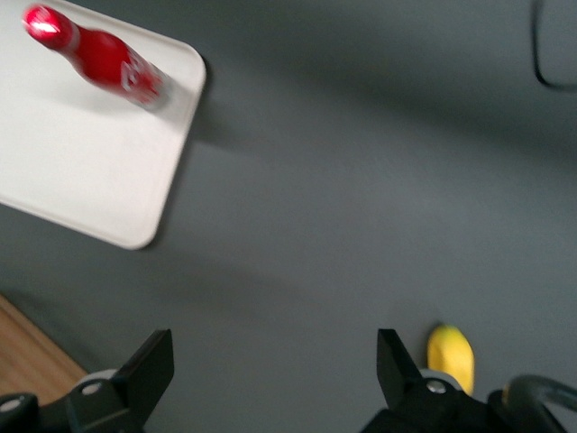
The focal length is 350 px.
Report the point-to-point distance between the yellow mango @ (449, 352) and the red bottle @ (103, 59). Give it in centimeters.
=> 48.2
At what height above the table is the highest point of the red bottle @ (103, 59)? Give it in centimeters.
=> 18.5
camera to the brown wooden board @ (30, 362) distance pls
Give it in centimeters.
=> 42.3
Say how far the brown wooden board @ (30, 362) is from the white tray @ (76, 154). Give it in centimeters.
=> 26.4
